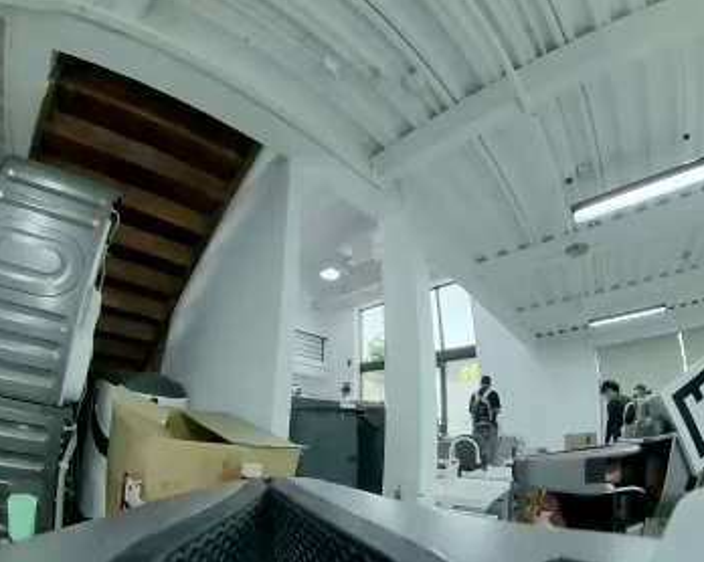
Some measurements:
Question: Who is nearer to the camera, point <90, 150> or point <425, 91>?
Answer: point <90, 150>

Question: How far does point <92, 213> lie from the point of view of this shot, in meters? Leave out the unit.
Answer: 0.84

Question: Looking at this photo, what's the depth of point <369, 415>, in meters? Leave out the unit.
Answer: 1.92

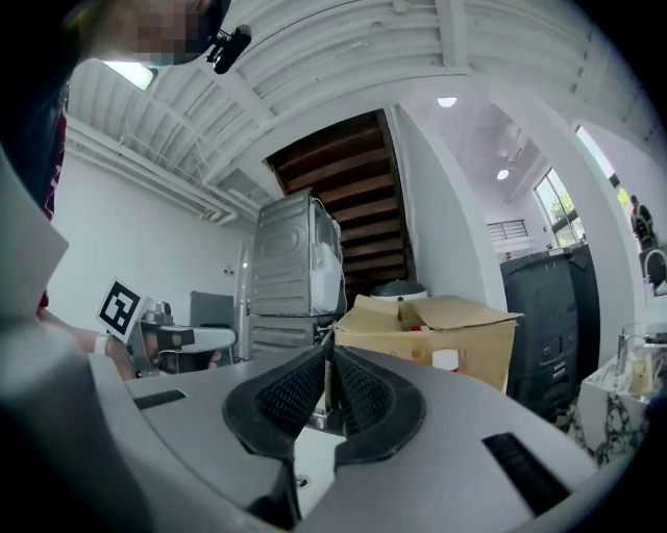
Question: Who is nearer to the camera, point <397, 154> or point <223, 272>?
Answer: point <397, 154>

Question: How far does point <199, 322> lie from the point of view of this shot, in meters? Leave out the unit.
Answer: 1.49

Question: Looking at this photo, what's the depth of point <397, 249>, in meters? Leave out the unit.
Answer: 1.97

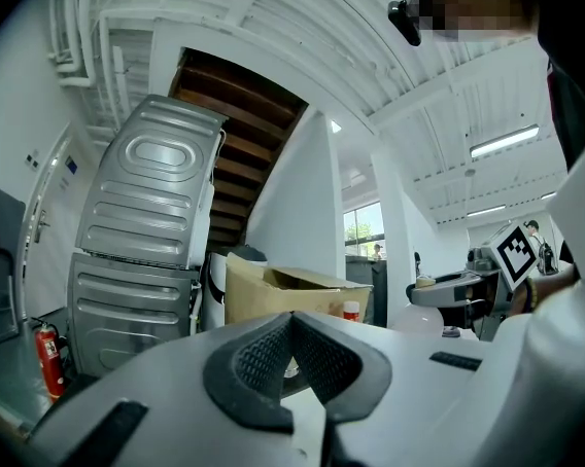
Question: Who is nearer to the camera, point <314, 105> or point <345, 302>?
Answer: point <345, 302>

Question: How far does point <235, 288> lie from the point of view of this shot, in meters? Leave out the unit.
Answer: 0.60

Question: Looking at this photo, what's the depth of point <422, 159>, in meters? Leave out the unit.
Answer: 2.05

